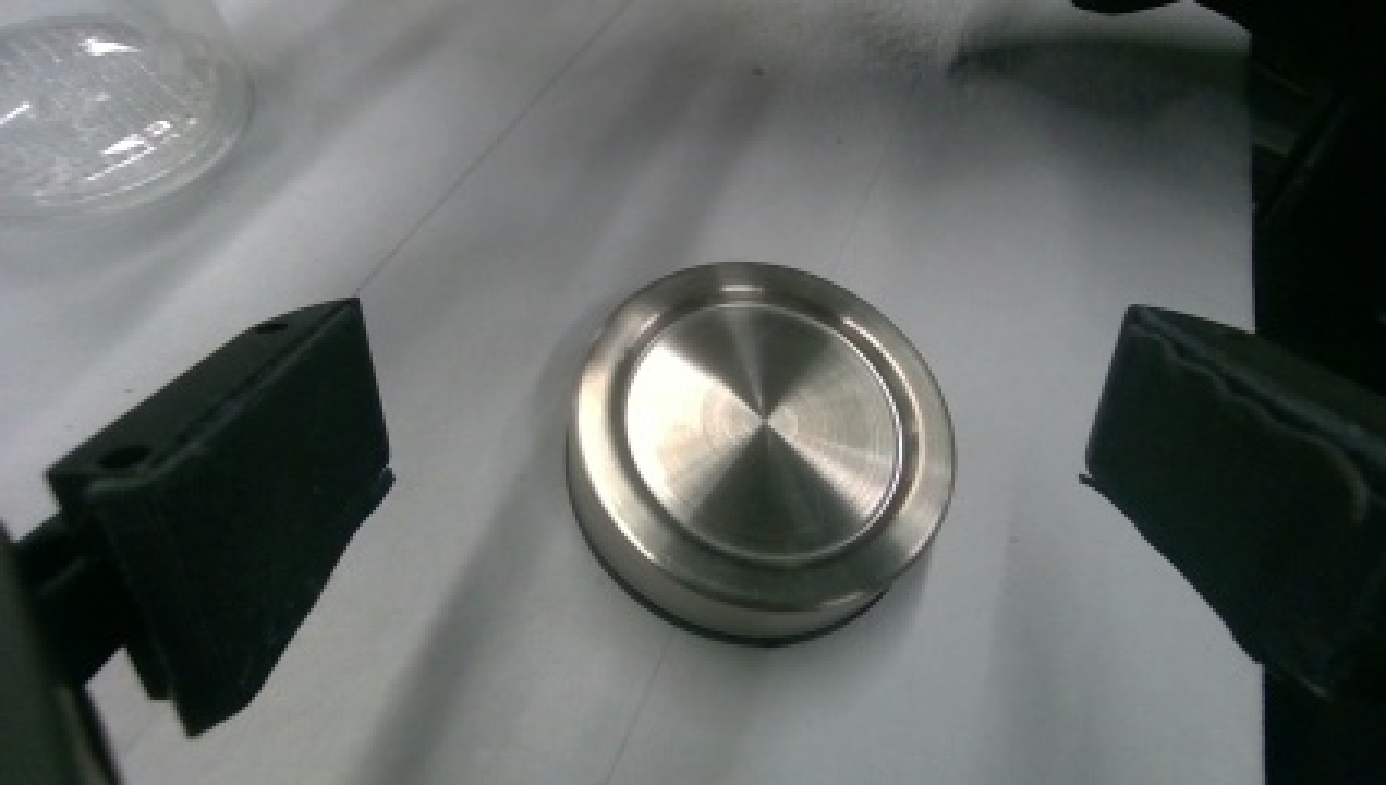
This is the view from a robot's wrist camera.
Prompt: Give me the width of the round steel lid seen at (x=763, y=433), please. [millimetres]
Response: 69

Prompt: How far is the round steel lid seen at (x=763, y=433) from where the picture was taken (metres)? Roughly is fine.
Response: 0.13

